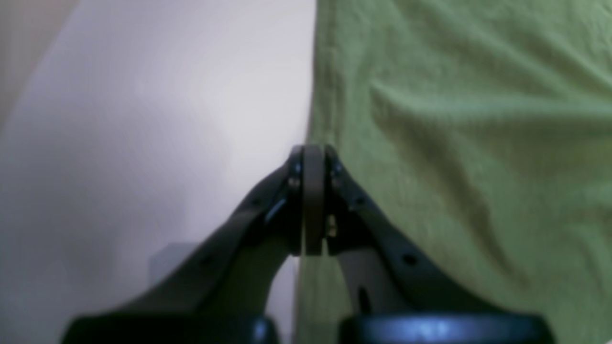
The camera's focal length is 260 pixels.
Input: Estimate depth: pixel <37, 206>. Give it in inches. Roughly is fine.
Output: approximately 7 inches
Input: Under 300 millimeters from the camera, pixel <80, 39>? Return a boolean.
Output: true
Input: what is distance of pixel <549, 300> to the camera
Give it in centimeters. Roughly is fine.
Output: approximately 16 centimeters
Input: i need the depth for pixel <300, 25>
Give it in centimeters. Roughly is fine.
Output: approximately 18 centimeters
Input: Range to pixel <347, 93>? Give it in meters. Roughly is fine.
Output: approximately 0.17 meters
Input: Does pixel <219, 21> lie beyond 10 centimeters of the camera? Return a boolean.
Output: true
